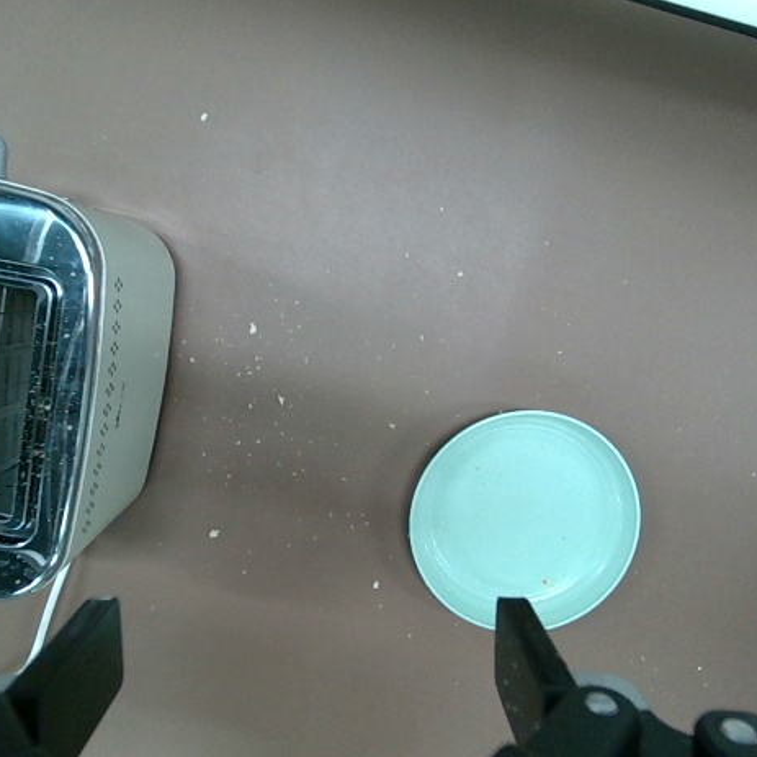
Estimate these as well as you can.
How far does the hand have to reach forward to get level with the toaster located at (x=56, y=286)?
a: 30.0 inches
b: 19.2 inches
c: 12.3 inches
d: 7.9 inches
d
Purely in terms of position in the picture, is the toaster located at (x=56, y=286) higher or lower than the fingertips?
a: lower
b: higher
b
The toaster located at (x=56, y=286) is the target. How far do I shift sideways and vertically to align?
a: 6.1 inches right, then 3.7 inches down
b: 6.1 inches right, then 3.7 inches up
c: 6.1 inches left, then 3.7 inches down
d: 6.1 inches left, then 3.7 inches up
d
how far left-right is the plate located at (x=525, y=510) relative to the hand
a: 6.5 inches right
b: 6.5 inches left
a
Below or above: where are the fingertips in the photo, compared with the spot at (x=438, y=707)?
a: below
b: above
b
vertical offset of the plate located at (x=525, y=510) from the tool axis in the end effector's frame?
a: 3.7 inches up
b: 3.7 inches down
b
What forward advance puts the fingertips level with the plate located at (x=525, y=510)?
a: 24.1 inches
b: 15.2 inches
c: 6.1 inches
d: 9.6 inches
b
